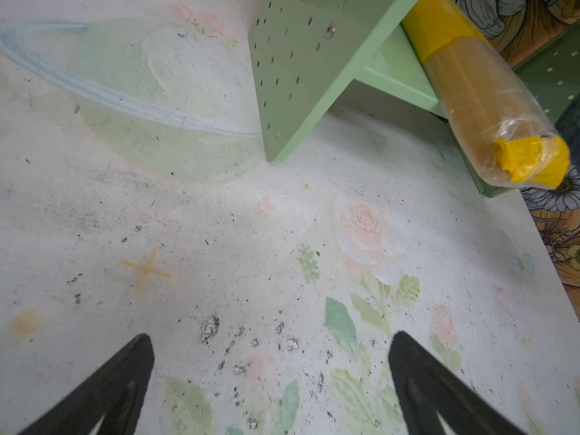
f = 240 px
[request] How much distance lies between the spot at 171,237 and the spot at 31,59, point to point in mm? Format: JSON
[reply] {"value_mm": 171}
[request] How much distance lies between the spot at 319,178 and the spot at 459,294, point to point in mm? Format: JSON
[reply] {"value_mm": 248}
[request] How much distance lies between the spot at 445,272 and the spot at 97,293, point to point in mm? Format: JSON
[reply] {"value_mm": 396}
[request] I'm trying to tell which is farther from the camera, the spot at 97,293 or the spot at 31,59. Format: JSON
[reply] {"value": "spot at 31,59"}
[request] Out of the spot at 445,272 and the spot at 171,237, which is closer in? Format: JSON
[reply] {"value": "spot at 171,237"}
[request] The spot at 459,294 — depth in mm? Format: JSON
[reply] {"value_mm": 353}
[request] Between the spot at 67,388 and the spot at 319,178, which is at greater depth? Format: JSON
[reply] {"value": "spot at 319,178"}
